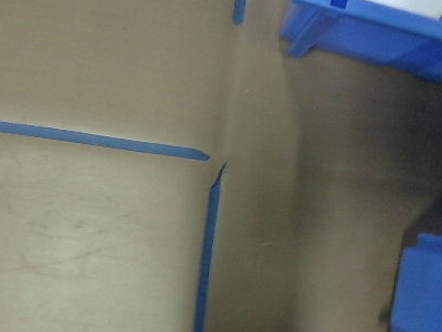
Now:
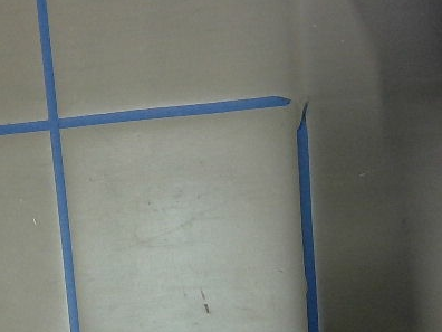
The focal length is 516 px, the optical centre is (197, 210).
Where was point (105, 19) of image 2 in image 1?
[35, 25]
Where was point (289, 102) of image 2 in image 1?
[208, 158]
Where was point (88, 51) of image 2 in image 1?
[10, 54]
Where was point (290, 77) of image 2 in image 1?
[216, 133]
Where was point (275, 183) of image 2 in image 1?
[179, 235]
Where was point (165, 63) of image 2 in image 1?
[92, 87]
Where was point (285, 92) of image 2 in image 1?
[206, 147]
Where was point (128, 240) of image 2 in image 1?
[15, 263]
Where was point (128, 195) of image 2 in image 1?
[24, 215]
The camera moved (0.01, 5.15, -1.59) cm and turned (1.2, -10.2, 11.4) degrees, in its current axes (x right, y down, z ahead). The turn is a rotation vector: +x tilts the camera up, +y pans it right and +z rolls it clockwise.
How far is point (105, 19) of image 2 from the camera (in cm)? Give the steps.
Same point in image 1: (35, 25)
Lens distortion: small
Without the rotation = (35, 25) rotated by (-1.2, 10.2, -11.4) degrees = (102, 70)
Shift in y = 70 − 19 = 51 px
Pixels from centre = 70 − 210 = -140 px
Depth = (focal length × move down − pixels from centre × move ahead) / shift = (516 × 5.15 − (-140) × (-1.59)) / 51 = (2657.4 − 222.6) / 51 = 2434.8 / 51 = 47.7 cm
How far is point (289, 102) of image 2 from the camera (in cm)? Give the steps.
Same point in image 1: (208, 158)
Lens distortion: small
Without the rotation = (208, 158) rotated by (-1.2, 10.2, -11.4) degrees = (291, 158)
Shift in y = 158 − 102 = 56 px
Pixels from centre = 158 − 210 = -52 px
Depth = (focal length × move down − pixels from centre × move ahead) / shift = (516 × 5.15 − (-52) × (-1.59)) / 56 = (2657.4 − 82.68) / 56 = 2574.72 / 56 = 46.0 cm
